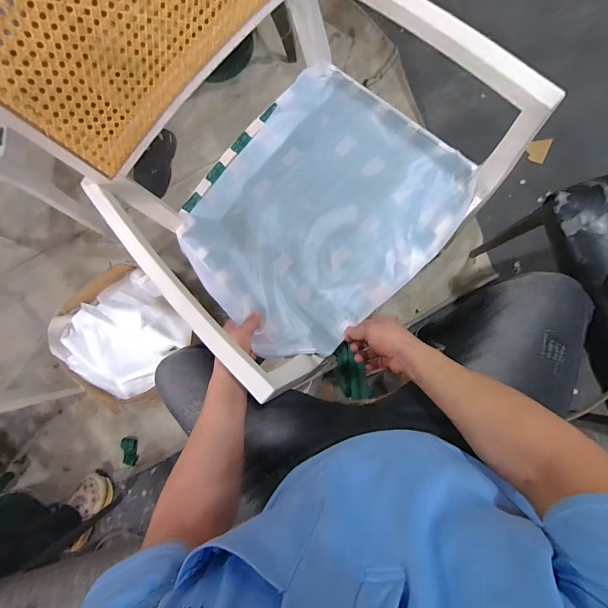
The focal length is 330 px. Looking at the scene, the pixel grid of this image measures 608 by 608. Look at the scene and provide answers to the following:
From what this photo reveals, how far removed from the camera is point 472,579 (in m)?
0.210

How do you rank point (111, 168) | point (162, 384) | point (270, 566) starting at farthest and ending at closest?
point (162, 384)
point (111, 168)
point (270, 566)

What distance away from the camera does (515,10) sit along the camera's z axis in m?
1.055

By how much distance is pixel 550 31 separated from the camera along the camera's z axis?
1010 mm

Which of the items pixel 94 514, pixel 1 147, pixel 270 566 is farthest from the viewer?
pixel 94 514

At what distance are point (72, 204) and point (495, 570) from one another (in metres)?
1.341

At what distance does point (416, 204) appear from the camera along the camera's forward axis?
62.6 cm

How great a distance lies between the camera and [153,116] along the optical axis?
1.792ft

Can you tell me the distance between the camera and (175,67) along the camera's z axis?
1.706ft

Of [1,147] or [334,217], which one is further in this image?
[1,147]

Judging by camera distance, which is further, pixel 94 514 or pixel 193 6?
pixel 94 514

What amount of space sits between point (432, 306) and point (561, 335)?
1.721 ft

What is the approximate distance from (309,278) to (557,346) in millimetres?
408

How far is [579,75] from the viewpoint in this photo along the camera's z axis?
0.957m

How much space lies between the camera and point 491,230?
101.0 centimetres

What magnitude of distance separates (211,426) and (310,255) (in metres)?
0.360

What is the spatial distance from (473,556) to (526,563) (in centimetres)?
3.1

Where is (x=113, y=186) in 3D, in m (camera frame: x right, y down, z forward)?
(-0.321, -0.198, 0.558)

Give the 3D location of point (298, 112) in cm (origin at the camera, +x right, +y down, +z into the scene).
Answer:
(-1.1, -39.9, 68.9)

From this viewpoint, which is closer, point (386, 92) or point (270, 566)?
point (270, 566)

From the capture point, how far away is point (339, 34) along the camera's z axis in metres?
1.123

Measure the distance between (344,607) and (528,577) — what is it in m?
0.115

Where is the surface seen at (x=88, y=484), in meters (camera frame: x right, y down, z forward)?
(-0.722, 0.604, 1.106)
